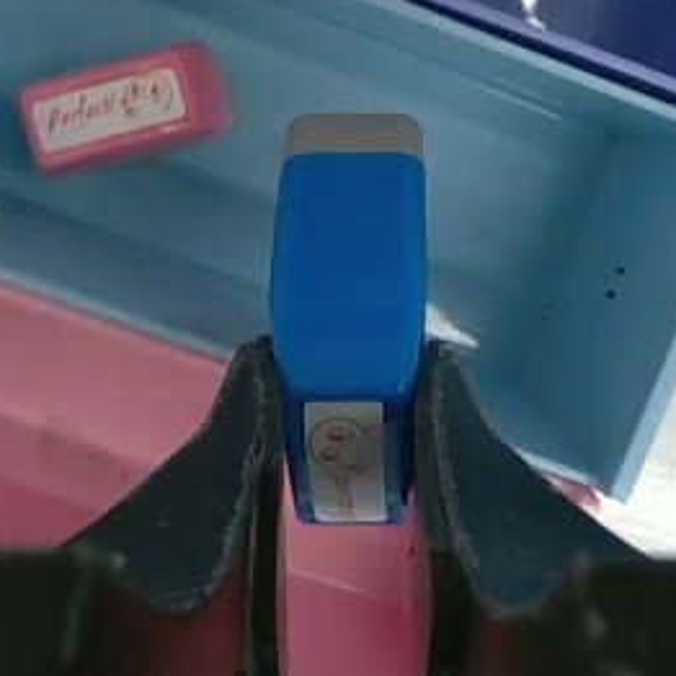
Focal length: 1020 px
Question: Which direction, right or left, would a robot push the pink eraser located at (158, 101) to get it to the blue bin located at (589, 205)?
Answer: right

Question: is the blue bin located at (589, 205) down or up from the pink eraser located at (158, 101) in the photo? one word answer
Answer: down

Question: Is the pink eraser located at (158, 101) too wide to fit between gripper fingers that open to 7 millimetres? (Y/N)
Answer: Y

